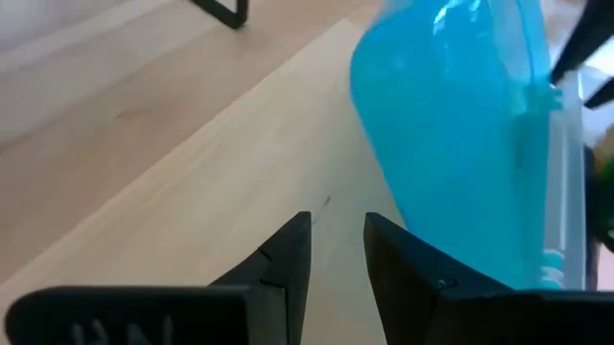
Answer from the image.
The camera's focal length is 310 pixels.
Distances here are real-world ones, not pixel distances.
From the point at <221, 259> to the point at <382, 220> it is 2.8 in.
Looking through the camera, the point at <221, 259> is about 5.2 in away.
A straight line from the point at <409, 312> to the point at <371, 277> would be 1.0 in long.
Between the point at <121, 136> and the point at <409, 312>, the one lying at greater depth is the point at <121, 136>.
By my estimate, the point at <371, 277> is 3.7 in from the camera.
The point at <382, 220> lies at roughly 3.8 in from the camera.
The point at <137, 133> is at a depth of 5.8 in.
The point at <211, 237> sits 5.3 in from the camera.
